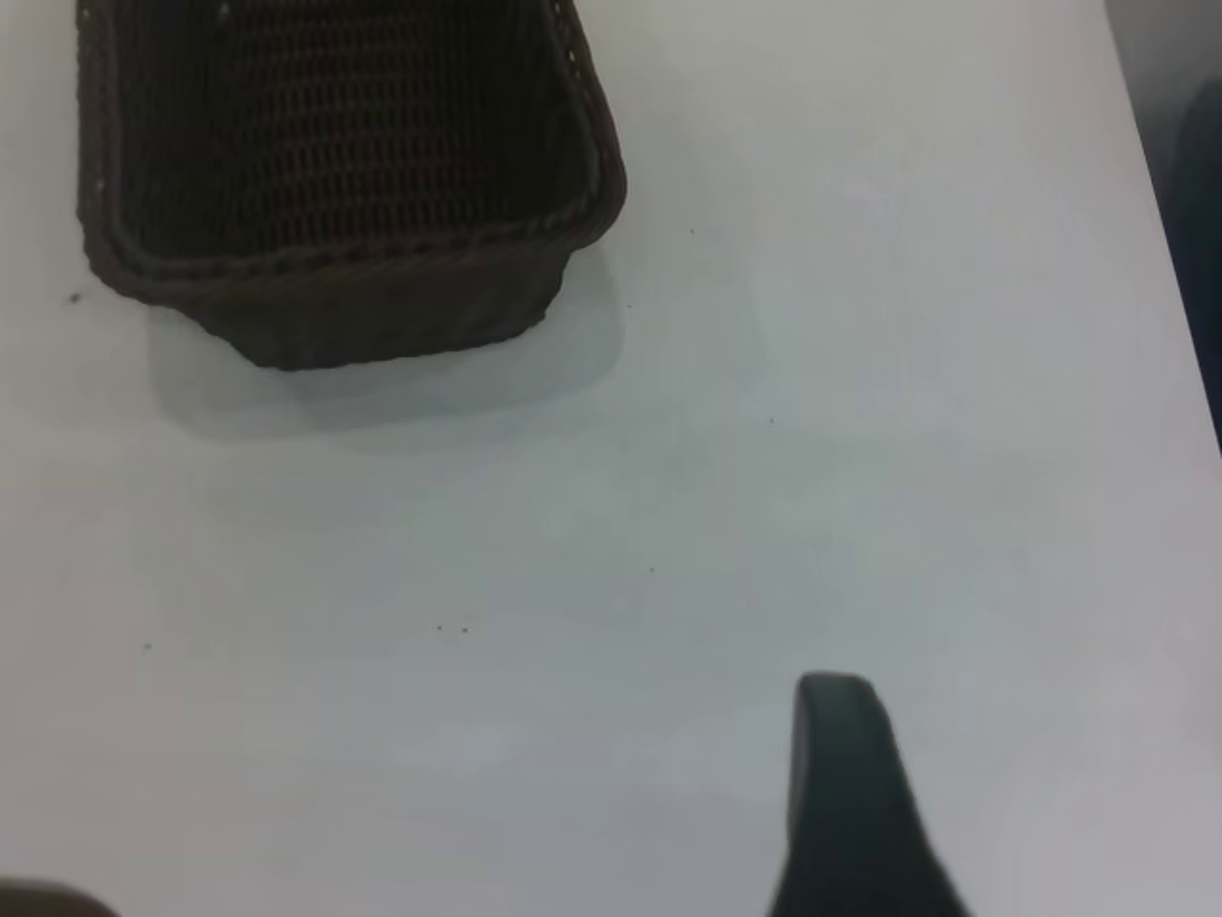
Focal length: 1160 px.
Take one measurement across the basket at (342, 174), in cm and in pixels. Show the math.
Real size ≈ 19.8 cm
Edge pixels: (79, 185), (625, 185)
Apparent size = 625 − 79 = 546 px
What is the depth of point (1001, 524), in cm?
49.7
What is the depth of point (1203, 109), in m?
0.69
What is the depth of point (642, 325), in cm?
53.8
